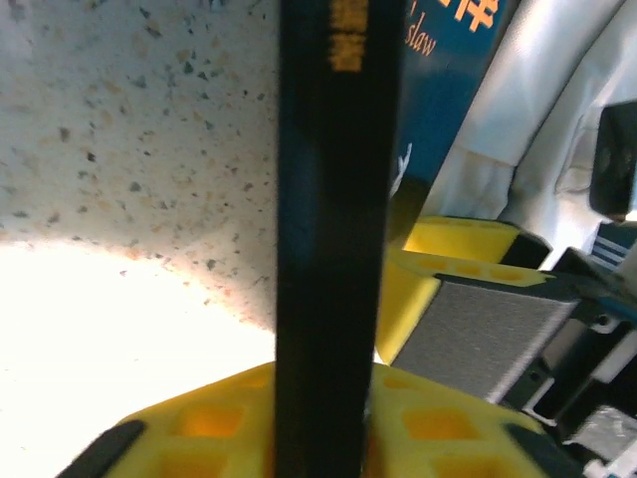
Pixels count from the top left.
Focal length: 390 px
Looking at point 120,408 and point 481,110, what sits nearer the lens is point 120,408.
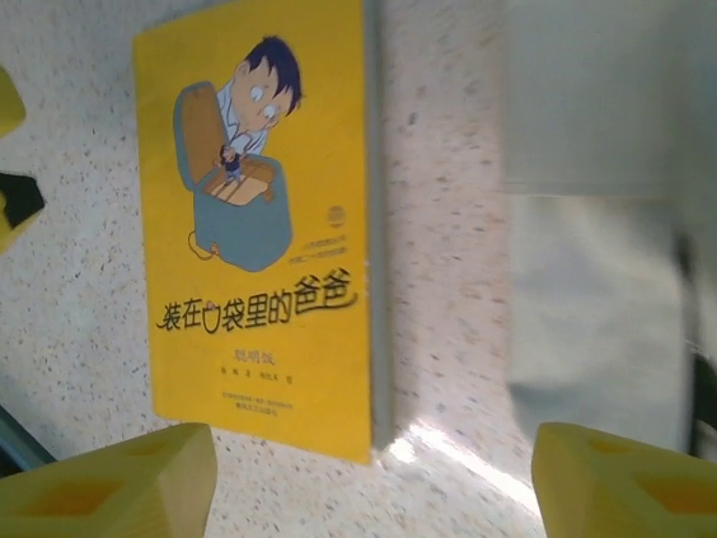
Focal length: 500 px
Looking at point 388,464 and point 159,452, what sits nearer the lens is point 159,452.
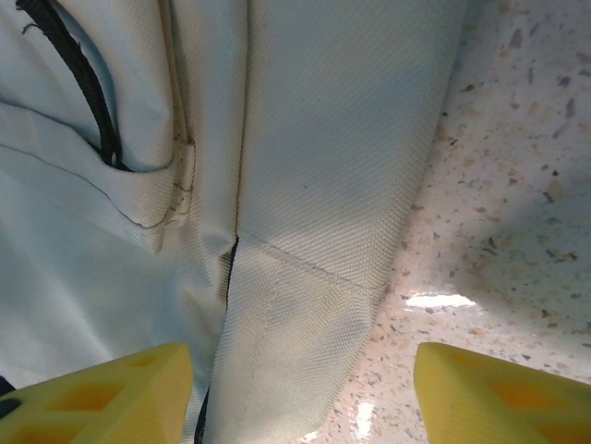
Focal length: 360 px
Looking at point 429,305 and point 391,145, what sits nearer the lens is point 391,145.
